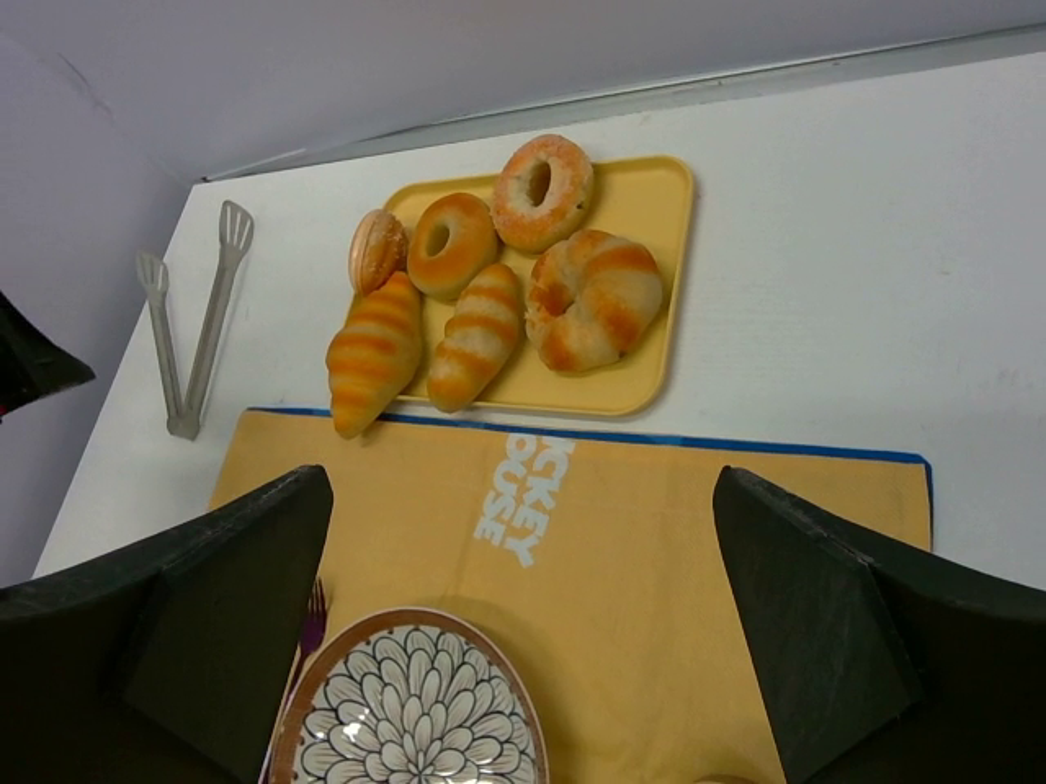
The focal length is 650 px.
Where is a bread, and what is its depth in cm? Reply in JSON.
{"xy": [484, 327], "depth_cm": 48.8}
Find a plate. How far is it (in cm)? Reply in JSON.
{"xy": [412, 698], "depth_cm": 43.8}
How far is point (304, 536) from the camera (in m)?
0.132
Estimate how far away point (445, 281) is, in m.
0.537
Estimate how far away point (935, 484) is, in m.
0.357
